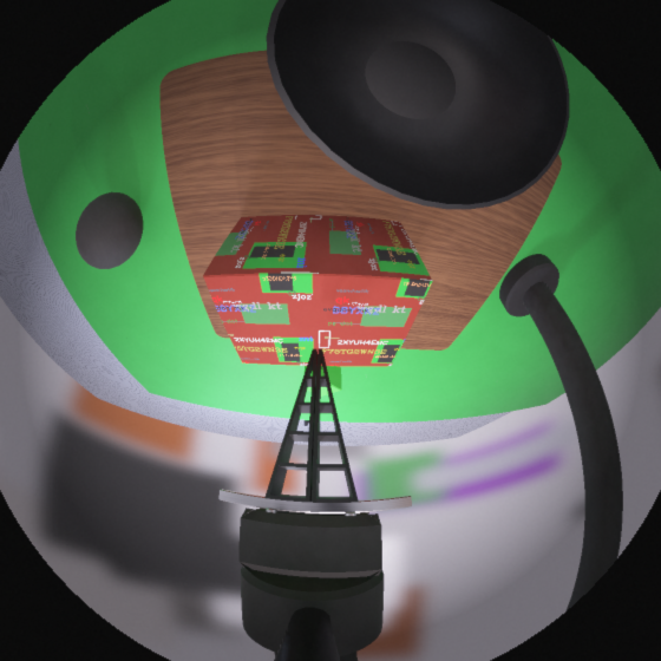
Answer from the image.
For my depth test, please say which of the box near 318,288 and the spot at 490,312 is the farther object. Return JSON.
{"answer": "spot at 490,312"}
Need depth of the ball near 109,230 from the camera. Report lengths in cm. A rough figure will do. Return JSON.
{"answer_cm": 10}
What's the z-distance of the spot at 344,344 from the camera (cm)? A rough figure will do. Return JSON.
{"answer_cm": 16}
Is the spot at 401,411 more than 34 centimeters from where the picture was taken? Return JSON.
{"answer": true}
So which is further, the spot at 353,168 or the spot at 263,351? Return JSON.
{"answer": "spot at 263,351"}
How far apart are the box near 318,288 and the ball near 109,230 in real space, point to point (cm)? A rough figure will do. Return JSON.
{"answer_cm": 16}
What's the z-distance of the spot at 354,298 from the camera (cm)? A rough figure will do. Return JSON.
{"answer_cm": 13}
